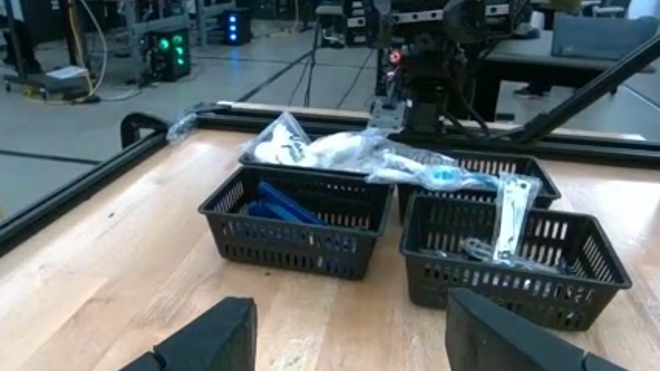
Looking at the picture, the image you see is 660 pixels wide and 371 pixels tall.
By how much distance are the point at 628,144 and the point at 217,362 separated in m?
0.817

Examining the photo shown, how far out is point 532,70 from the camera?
45.73 inches

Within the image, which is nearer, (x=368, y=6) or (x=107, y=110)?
(x=368, y=6)

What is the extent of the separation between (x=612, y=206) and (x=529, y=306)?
28.4cm

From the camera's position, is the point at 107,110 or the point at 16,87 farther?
the point at 16,87

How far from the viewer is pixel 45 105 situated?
12.988 ft

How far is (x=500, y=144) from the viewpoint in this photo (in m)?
0.723

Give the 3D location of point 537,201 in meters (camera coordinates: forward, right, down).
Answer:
(0.468, 0.189, 0.016)

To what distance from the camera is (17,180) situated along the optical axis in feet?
8.710

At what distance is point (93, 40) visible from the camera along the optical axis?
4618 mm

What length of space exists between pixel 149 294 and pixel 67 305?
0.062 metres

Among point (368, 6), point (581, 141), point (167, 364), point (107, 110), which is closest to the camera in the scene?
point (167, 364)

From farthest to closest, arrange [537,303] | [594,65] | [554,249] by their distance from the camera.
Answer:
[594,65], [554,249], [537,303]

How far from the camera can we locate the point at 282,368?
1.062 ft

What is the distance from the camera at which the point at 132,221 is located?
49.8 cm

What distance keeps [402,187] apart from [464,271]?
0.413 ft

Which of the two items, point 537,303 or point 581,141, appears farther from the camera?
point 581,141

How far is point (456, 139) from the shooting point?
73.2 cm

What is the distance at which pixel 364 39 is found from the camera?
1.917ft

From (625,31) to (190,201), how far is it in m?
1.013

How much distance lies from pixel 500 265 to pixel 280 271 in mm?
179

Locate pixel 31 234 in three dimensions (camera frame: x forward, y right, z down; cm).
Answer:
(46.4, -28.9, 4.7)

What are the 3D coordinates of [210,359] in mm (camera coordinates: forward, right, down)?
(70, -17, 25)
